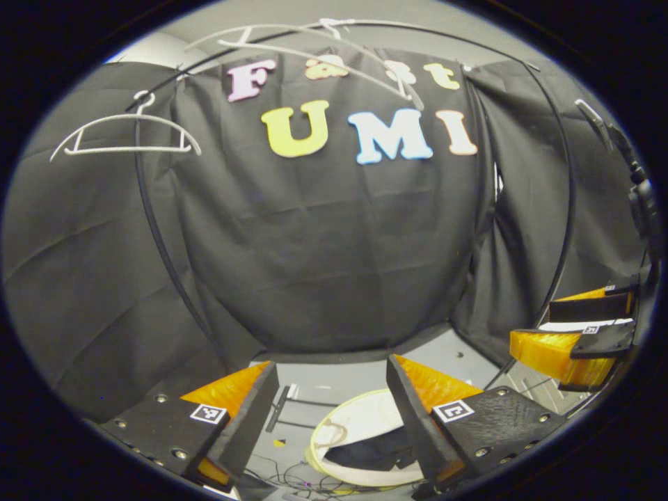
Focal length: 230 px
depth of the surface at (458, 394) 7.1cm
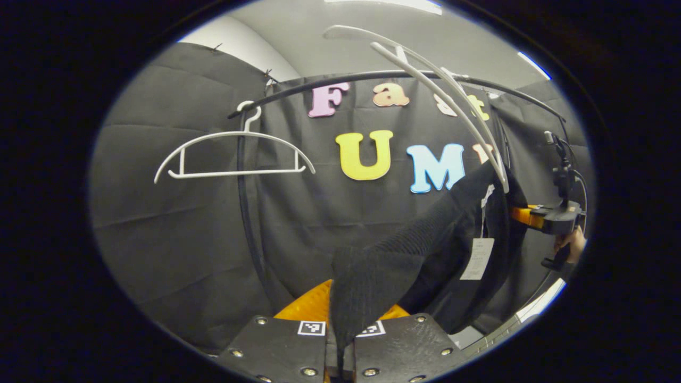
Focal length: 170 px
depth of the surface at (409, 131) 89.4cm
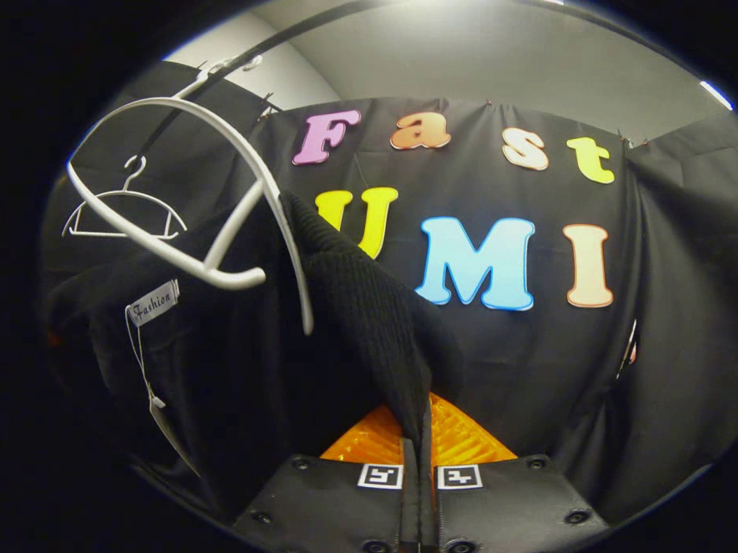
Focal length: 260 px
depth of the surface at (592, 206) 55.1cm
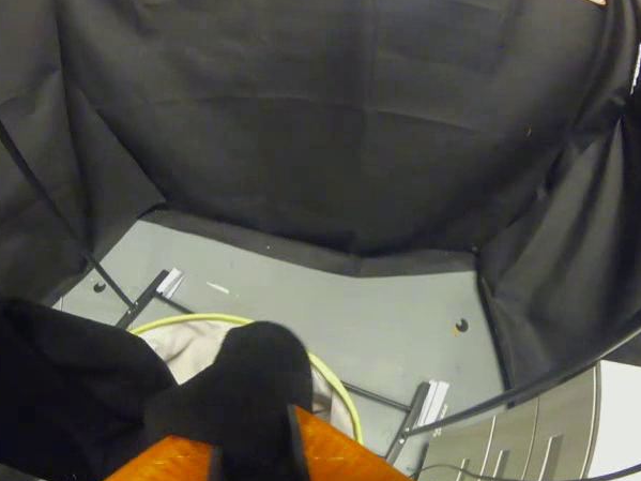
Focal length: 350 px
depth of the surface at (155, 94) 72.3cm
